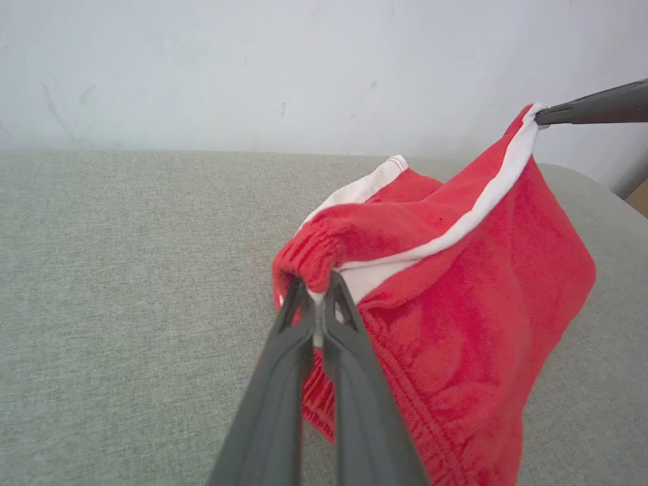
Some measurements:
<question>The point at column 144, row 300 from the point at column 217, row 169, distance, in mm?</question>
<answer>162 millimetres</answer>
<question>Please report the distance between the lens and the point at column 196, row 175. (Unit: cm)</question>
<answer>30.0 centimetres</answer>
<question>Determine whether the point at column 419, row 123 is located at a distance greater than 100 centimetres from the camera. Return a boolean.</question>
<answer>False</answer>
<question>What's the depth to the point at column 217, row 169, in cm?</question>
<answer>31.7 centimetres</answer>
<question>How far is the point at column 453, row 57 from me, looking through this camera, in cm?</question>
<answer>49.3 centimetres</answer>
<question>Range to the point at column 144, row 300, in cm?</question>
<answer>19.1 centimetres</answer>
